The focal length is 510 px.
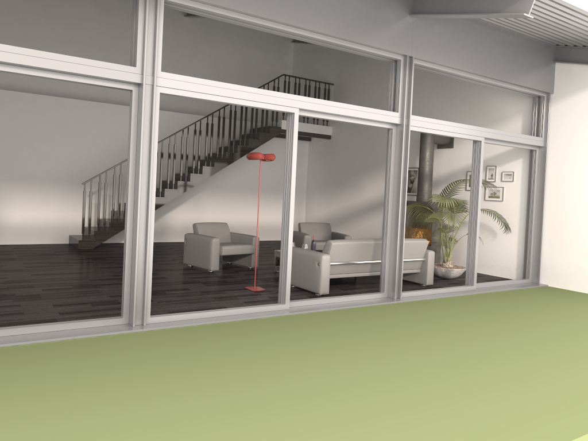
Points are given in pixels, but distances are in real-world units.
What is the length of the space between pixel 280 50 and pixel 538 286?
9.48 meters

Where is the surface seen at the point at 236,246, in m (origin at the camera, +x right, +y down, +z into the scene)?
(-0.91, 0.72, 8.06)

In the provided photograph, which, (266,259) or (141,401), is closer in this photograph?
(141,401)

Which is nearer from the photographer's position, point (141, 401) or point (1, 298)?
point (141, 401)

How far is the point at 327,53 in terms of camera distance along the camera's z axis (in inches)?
520

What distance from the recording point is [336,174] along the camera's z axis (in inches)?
502

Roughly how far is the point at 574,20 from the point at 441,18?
156 cm

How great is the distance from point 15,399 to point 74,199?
8.23 meters

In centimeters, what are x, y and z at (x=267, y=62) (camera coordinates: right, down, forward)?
(-74, -385, 1415)

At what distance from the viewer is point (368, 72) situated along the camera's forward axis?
11.9 meters

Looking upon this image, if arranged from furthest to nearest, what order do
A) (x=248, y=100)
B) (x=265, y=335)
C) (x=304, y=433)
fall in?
(x=248, y=100) → (x=265, y=335) → (x=304, y=433)

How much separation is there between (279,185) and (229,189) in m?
1.47

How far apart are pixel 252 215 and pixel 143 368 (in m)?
9.37

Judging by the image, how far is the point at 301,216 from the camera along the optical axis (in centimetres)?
1379

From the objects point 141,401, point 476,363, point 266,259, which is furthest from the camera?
point 266,259

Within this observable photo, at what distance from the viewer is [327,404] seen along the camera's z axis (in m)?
3.17

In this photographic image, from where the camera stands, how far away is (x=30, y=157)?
10136mm

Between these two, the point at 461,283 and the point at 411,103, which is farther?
the point at 461,283

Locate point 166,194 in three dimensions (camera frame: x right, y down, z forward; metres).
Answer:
(-2.67, -0.12, 10.68)

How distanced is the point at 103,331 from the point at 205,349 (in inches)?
39.3

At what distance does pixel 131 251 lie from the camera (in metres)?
4.69

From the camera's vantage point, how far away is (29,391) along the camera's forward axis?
315cm

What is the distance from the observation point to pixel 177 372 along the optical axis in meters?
3.59
